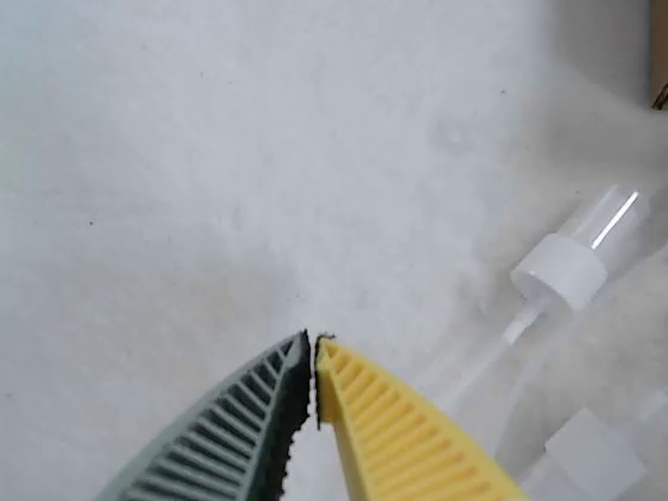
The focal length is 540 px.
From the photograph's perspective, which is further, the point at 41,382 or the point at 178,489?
the point at 41,382

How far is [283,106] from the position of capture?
0.635 ft

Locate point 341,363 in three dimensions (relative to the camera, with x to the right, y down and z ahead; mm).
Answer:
(2, 27, 126)

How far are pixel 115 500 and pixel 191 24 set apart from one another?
0.172 meters

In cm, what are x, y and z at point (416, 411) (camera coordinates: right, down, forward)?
(1.6, 3.2, 10.5)

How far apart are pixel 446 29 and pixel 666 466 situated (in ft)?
0.521

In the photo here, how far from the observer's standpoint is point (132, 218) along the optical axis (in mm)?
192

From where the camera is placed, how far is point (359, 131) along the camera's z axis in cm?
18.9

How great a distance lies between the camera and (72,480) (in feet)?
0.586

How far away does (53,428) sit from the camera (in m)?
0.182

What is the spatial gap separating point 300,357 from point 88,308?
0.325ft

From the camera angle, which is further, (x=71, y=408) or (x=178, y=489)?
(x=71, y=408)

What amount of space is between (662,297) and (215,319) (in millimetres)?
144

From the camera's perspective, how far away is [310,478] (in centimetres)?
17.0

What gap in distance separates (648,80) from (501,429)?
0.126m

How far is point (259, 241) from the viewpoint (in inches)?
7.30

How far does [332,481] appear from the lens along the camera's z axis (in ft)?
0.554

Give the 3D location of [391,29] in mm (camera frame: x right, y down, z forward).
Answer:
(20, -78, 194)

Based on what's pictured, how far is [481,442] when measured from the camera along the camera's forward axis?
166 millimetres

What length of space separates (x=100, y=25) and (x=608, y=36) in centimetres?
18.3
